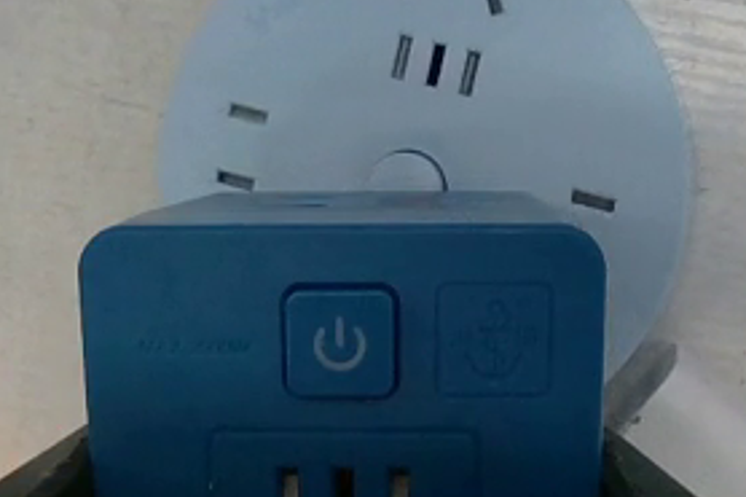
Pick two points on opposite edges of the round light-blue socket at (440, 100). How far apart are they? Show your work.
Actual span ≈ 9.4 cm
Endpoints: (212, 11), (692, 200)
Span in the image = √((692 − 212)² + (200 − 11)²) = 516 px
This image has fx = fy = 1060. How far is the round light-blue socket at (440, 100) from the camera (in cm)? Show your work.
Distance = focal length × actual span / span in the image = 1060 × 9.4 / 516 = 19.3 cm
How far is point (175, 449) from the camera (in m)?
0.119
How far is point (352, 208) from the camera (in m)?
0.140
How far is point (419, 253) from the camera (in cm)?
11.4
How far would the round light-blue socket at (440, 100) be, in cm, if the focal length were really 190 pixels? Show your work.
Distance = focal length × actual span / span in the image = 190 × 9.4 / 516 = 3.5 cm
